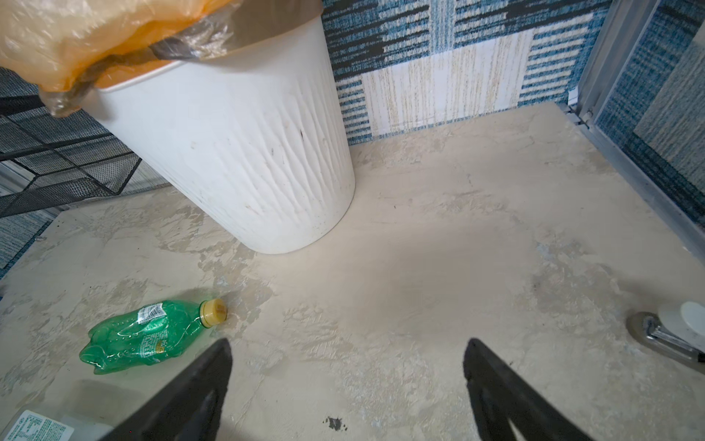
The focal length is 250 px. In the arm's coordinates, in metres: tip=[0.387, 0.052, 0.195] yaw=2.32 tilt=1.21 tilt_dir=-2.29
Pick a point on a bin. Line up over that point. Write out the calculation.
Bin: pixel (236, 153)
Going straight down, the gripper lands at: (398, 414)
Gap right in the image ≈ -0.104 m
Gap up in the image ≈ 0.167 m
Image right, in the arm's axes = (cos(yaw), sin(yaw)) = (cos(2.32), sin(2.32)) = (-0.681, 0.732)
Image up, in the arm's axes = (-sin(yaw), cos(yaw)) = (-0.732, -0.681)
Move = gap right × image right + gap up × image up = -0.104 × (-0.681, 0.732) + 0.167 × (-0.732, -0.681) = (-0.051, -0.190) m
New position = tip + move = (0.387, 0.052) + (-0.051, -0.190) = (0.336, -0.138) m
Distance to move = √((-0.051)² + (-0.190)²) = 0.197 m
Lined up already (within 0.02 m)? 0.197 ≥ 0.02, so no
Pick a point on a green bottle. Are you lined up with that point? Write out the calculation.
Green bottle: pixel (149, 335)
Going straight down, the gripper lands at: (398, 414)
Gap right in the image ≈ -0.288 m
Gap up in the image ≈ 0.078 m
Image right, in the arm's axes = (cos(yaw), sin(yaw)) = (cos(2.32), sin(2.32)) = (-0.681, 0.732)
Image up, in the arm's axes = (-sin(yaw), cos(yaw)) = (-0.732, -0.681)
Move = gap right × image right + gap up × image up = -0.288 × (-0.681, 0.732) + 0.078 × (-0.732, -0.681) = (0.139, -0.264) m
New position = tip + move = (0.387, 0.052) + (0.139, -0.264) = (0.526, -0.212) m
Distance to move = √(0.139² + (-0.264)²) = 0.298 m
Lined up (within 0.02 m)? 0.298 ≥ 0.02, so no
